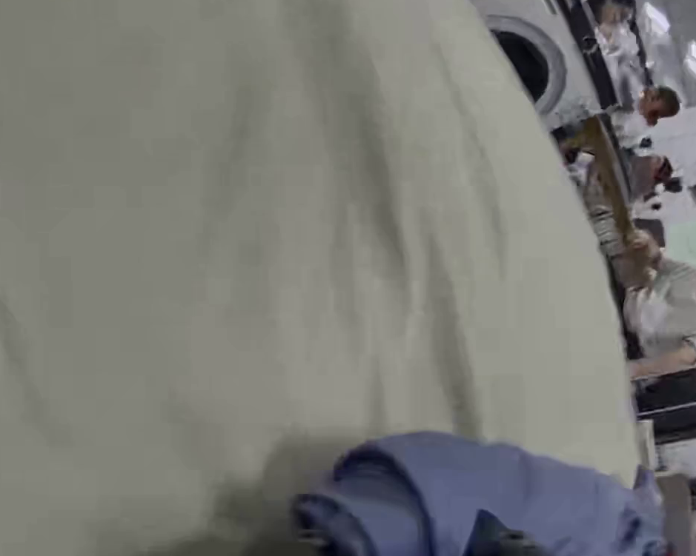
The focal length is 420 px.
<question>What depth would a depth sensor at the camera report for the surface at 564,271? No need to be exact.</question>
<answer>~20 inches.</answer>
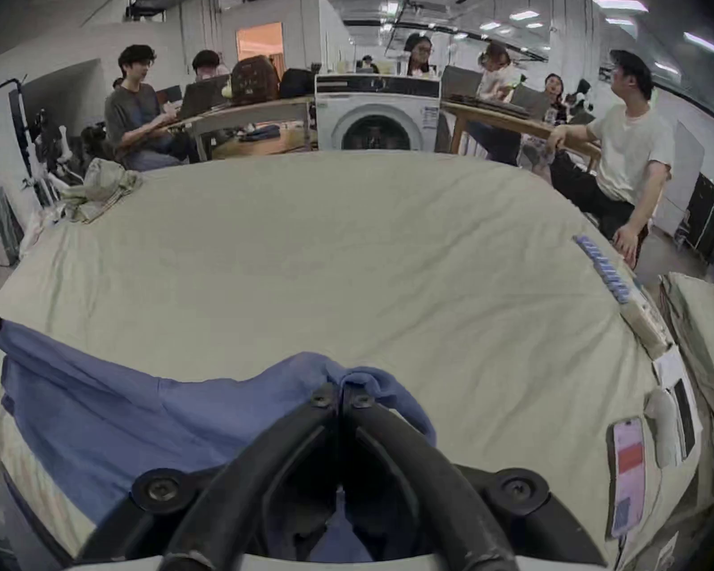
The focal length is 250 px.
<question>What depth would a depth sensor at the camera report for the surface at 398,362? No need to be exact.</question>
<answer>~10 inches.</answer>
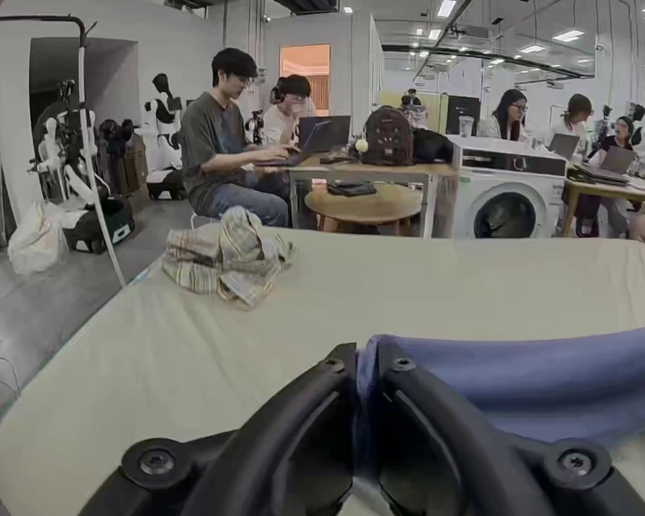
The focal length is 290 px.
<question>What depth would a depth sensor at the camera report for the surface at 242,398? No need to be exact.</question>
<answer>~17 inches.</answer>
